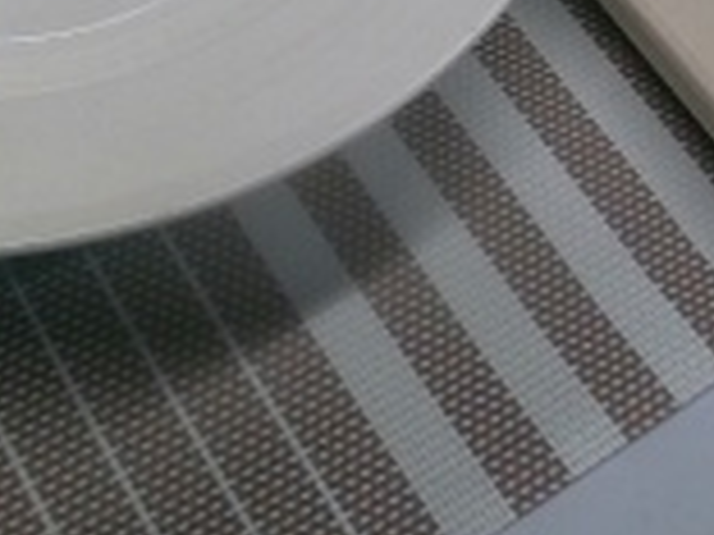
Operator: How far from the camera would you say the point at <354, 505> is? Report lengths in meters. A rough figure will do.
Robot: 0.15 meters
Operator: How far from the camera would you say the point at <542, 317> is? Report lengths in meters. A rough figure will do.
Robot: 0.17 meters
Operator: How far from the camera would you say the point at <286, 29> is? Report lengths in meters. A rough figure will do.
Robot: 0.15 meters
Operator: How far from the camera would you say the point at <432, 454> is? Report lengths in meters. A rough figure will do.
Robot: 0.16 meters
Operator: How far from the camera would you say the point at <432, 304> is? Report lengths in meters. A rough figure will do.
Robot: 0.17 meters
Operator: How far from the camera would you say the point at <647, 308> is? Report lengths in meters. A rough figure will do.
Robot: 0.17 meters
